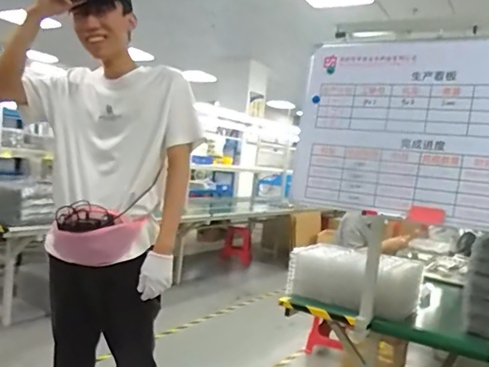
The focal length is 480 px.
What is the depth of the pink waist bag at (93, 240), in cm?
142.1
